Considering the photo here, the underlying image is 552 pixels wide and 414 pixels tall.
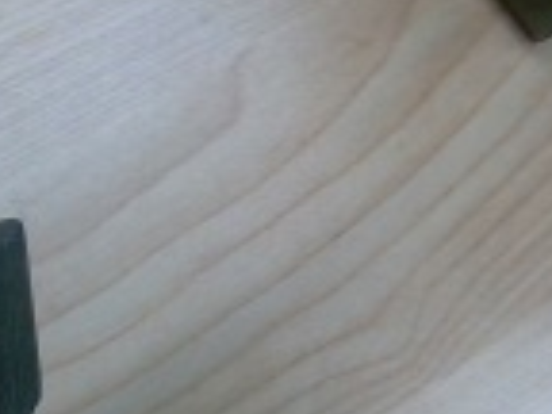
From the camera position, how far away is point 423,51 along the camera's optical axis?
205mm

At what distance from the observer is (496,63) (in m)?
0.21

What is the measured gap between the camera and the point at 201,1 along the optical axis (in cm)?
19.8

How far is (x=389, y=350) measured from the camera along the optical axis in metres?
0.18

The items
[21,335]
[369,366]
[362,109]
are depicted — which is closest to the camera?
[21,335]

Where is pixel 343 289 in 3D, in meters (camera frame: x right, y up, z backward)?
(0.015, -0.018, -0.180)

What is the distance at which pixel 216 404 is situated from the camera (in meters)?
0.17

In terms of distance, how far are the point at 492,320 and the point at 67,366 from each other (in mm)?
93

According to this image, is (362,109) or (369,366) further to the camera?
(362,109)

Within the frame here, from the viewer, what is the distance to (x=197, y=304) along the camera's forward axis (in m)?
0.17

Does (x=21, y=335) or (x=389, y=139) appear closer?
(x=21, y=335)

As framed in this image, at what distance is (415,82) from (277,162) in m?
0.04

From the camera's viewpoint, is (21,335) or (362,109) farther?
(362,109)

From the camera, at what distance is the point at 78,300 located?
0.17 meters

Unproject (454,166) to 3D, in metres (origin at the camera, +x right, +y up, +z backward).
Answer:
(0.041, 0.009, -0.195)

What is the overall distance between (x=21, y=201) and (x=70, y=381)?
39 mm

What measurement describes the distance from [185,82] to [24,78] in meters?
0.04

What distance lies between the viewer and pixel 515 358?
0.598ft

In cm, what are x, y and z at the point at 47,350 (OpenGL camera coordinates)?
(-4.6, -2.9, -16.4)

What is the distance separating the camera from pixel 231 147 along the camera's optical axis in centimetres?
18.7

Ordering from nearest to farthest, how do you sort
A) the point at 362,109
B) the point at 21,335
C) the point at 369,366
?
the point at 21,335 → the point at 369,366 → the point at 362,109

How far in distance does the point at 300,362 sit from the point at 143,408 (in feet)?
0.11

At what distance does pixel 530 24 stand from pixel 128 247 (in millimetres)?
112
